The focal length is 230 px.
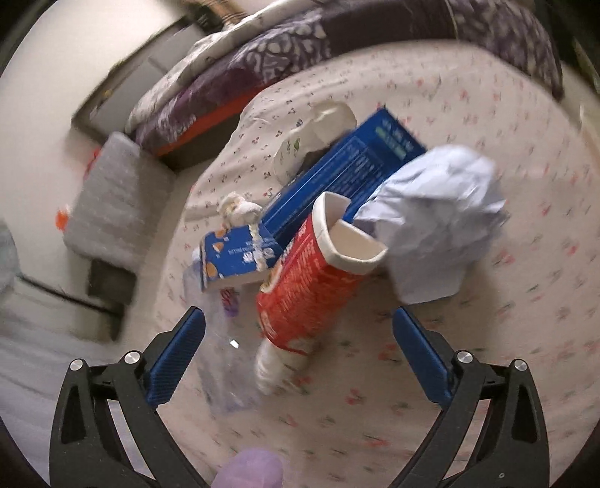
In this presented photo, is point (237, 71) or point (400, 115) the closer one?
point (400, 115)

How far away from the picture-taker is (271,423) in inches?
6.42

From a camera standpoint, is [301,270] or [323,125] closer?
[301,270]

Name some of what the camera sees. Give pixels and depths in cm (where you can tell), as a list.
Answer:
- crushed red paper cup (308,289): 11.6 cm
- small blue carton (236,259): 20.0 cm
- long blue box (348,176): 16.1 cm
- clear plastic bag (224,360)
- cherry-print cloth (506,325)

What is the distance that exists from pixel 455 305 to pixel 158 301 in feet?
1.283

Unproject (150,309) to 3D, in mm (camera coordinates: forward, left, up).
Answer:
(854, 675, -288)

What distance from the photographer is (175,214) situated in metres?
1.019

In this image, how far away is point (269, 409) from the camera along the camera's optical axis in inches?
6.68

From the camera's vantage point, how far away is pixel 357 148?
16.0cm

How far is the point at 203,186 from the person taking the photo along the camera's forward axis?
0.362m

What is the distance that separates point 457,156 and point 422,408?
0.539ft

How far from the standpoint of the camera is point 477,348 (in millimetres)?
110

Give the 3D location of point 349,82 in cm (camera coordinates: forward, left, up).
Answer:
(26.8, -7.1, 23.5)

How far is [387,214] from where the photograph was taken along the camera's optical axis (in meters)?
0.118

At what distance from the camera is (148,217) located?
1076 mm

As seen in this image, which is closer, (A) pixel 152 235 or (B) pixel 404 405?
(B) pixel 404 405

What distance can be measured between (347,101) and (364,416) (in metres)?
0.339

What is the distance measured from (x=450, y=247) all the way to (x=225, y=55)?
85.6cm
